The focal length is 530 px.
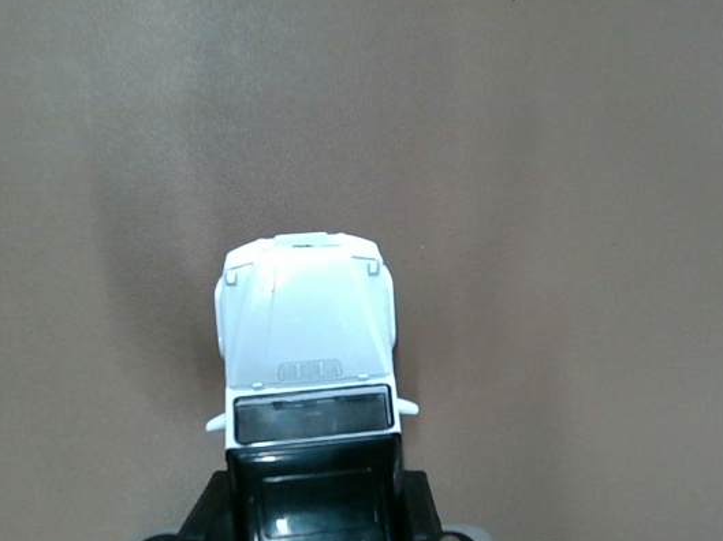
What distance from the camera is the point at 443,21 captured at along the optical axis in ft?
0.577

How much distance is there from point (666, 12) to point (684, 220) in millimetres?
71

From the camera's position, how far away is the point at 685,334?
0.191 metres

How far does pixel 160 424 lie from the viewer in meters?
0.168

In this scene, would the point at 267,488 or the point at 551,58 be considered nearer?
the point at 267,488

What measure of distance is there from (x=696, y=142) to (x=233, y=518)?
0.638 feet

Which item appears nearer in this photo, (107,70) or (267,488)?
(267,488)

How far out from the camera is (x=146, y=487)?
0.553 ft

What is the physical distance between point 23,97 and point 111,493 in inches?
5.00

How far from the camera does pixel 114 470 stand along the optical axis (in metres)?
0.167

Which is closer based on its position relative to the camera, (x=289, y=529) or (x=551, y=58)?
(x=289, y=529)

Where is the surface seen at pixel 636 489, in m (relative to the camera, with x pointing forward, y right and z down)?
(0.191, 0.101, 0.081)

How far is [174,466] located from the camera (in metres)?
0.169

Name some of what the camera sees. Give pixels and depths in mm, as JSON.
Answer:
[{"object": "white jeep toy", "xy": [308, 332], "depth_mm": 141}]

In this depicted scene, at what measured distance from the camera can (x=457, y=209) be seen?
0.587ft

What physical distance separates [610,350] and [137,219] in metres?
0.167

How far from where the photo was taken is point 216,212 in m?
0.169

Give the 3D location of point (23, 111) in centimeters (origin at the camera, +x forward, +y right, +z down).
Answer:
(16.0, -10.2, -4.8)
